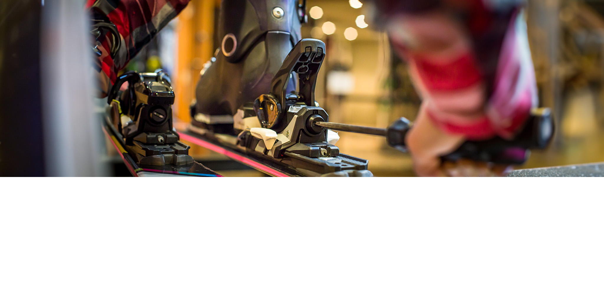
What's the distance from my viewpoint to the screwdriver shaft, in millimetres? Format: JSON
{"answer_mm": 575}
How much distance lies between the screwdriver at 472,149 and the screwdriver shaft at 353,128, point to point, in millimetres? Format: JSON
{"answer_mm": 145}
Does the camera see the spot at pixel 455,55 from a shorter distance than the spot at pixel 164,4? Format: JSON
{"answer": true}
